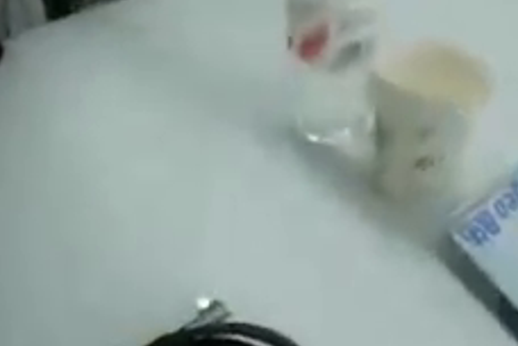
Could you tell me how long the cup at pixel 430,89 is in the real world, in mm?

91 millimetres

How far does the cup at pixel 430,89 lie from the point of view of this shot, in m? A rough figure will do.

0.25 metres

